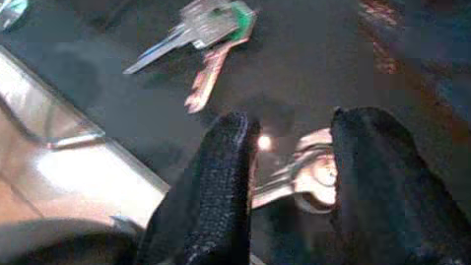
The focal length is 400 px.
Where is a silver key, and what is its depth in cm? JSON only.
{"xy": [209, 21], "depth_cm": 16.5}
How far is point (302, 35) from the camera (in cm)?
16.3
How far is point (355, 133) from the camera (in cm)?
8.4
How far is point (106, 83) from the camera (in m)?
0.175
